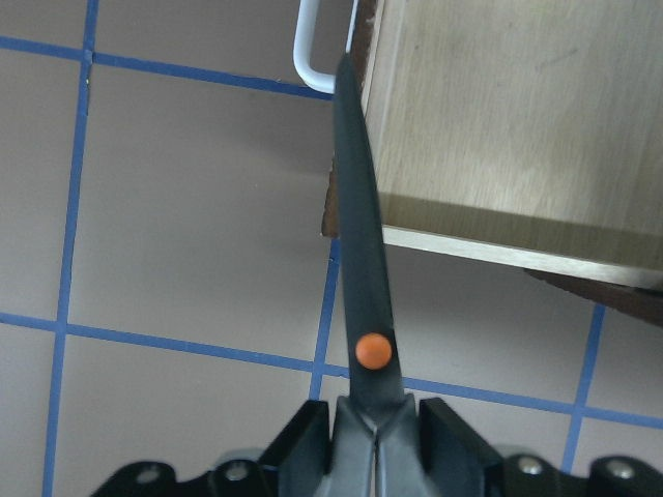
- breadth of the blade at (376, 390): 1.3 centimeters
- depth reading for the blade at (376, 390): 14.2 centimeters
